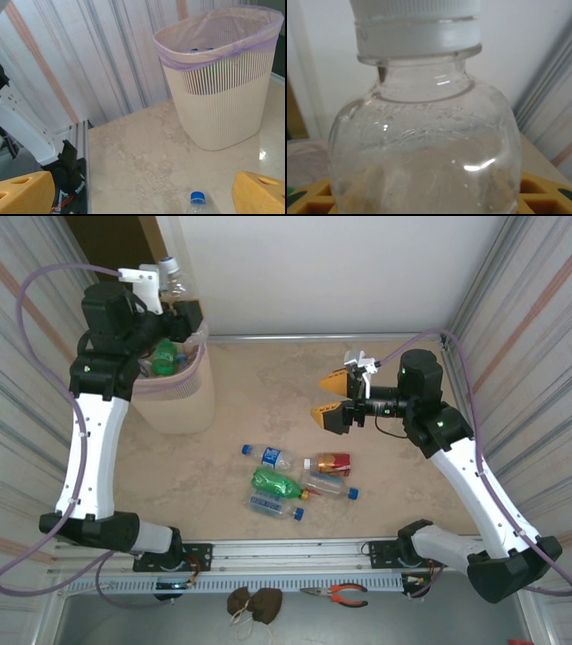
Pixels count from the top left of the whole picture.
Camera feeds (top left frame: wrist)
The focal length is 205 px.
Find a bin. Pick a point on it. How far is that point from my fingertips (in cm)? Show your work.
Where the fingertips would meet: at (142, 180), depth ≈ 9.4 cm
Bin: at (225, 87), depth ≈ 43.1 cm
Forward = object depth − fingertip depth = 43.1 − 9.4 = 33.7 cm
Right of the fingertips ≈ 17.8 cm
Down from the fingertips ≈ -7.6 cm
Straight-line distance = √(forward² + right² + down²) = √(33.7² + 17.8² + (-7.6)²) = 38.9 cm
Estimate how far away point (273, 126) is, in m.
0.575
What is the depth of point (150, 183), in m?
0.537
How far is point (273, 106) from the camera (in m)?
0.635
